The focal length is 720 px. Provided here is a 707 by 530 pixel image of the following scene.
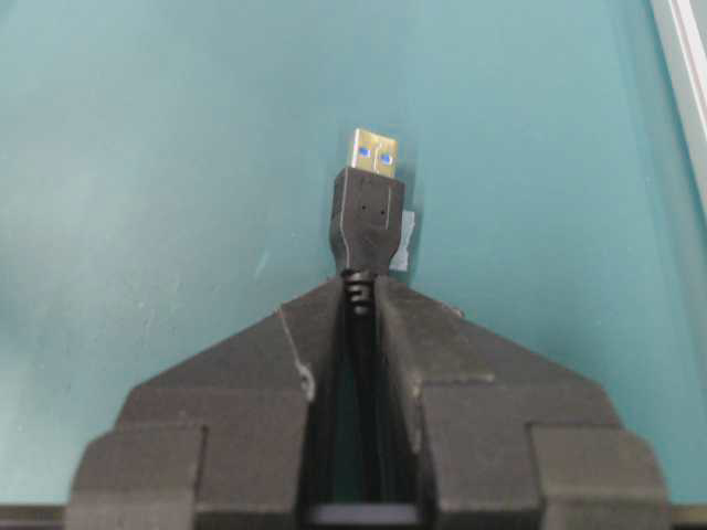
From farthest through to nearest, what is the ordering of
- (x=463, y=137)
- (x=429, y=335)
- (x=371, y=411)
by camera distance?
(x=463, y=137) > (x=371, y=411) > (x=429, y=335)

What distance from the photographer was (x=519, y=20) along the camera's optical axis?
0.193 m

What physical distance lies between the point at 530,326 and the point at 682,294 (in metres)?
0.036

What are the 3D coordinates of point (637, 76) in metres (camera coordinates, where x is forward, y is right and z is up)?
(0.186, 0.075, 0.051)

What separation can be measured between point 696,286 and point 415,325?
3.30 inches

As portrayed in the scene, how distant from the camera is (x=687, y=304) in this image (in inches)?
6.21

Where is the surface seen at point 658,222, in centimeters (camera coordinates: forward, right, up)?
(16.7, 7.2, 1.2)

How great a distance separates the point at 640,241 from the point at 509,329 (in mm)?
39

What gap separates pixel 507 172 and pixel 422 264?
1.17 inches

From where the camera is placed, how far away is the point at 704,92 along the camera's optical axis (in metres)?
0.170

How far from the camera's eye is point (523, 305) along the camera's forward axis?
0.513 ft

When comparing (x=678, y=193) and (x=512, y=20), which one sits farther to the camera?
(x=512, y=20)

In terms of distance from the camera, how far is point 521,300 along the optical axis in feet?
0.514

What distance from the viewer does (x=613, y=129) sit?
0.178 metres

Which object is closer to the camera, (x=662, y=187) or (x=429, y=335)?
(x=429, y=335)

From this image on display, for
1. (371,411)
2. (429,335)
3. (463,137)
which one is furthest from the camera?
(463,137)

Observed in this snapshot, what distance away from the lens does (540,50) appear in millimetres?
188

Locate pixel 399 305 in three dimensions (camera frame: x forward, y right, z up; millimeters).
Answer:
(124, 9, -5)

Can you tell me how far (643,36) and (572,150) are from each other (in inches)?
1.74

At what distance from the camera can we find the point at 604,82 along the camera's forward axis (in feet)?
0.607

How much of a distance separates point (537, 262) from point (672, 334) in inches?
1.27

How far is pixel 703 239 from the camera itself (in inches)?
6.48
